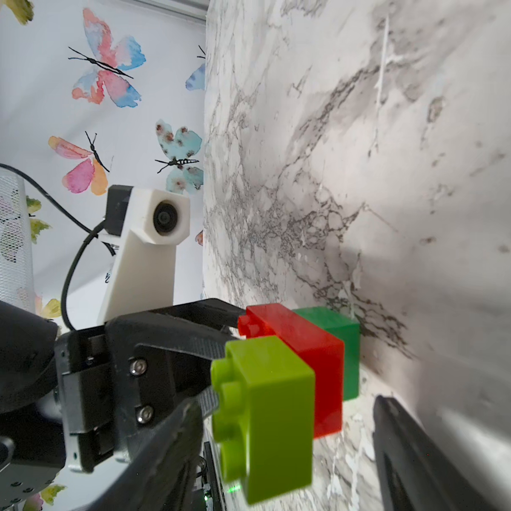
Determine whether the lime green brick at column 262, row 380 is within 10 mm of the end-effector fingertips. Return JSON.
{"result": false}

